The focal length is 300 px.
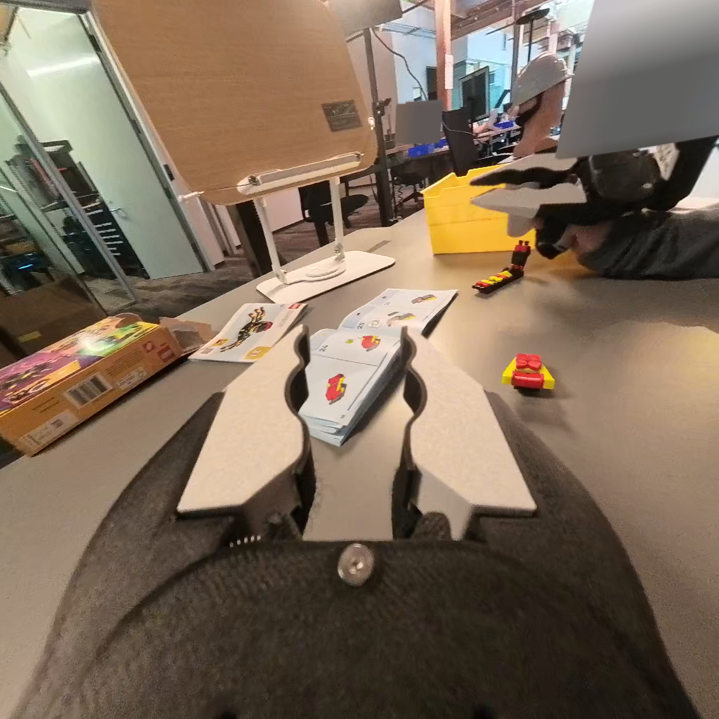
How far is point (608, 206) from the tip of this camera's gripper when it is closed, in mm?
288

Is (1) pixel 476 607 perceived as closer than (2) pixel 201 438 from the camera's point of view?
Yes

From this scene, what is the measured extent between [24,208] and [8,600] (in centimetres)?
551.1

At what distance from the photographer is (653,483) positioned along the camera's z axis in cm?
15.8

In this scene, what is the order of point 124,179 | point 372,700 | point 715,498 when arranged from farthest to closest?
point 124,179 > point 715,498 > point 372,700

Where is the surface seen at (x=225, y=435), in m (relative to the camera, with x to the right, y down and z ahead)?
(-0.035, 0.020, 0.078)

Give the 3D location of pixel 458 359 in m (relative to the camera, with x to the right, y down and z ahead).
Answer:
(0.091, 0.000, 0.275)

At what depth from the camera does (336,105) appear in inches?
18.89

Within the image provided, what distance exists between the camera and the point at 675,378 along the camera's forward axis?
0.211 m

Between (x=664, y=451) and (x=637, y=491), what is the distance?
37 millimetres

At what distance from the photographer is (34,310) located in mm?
1954

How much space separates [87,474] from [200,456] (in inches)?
10.07

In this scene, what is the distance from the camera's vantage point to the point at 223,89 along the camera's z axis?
15.13 inches

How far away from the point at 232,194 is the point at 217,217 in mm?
4624

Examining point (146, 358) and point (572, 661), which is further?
point (146, 358)

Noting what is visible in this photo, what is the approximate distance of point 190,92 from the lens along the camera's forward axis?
1.193 feet

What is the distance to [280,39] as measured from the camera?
1.390ft

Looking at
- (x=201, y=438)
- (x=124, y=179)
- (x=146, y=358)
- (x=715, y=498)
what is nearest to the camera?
(x=201, y=438)

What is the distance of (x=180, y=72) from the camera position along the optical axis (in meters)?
0.357

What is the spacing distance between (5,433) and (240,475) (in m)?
0.330

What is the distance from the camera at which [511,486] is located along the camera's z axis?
6.7cm

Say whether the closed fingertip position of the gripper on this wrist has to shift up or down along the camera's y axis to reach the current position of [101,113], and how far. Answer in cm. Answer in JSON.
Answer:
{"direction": "up", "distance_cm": 253.9}

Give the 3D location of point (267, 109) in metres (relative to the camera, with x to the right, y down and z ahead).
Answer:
(-0.127, -0.346, 0.417)

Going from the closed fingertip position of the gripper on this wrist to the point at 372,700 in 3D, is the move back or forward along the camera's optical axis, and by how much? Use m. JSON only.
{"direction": "back", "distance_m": 0.114}

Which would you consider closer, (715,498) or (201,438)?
(201,438)

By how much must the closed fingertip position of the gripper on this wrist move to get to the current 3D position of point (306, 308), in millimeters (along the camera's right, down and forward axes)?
(-78, -59, 289)

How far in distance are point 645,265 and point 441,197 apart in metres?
0.274
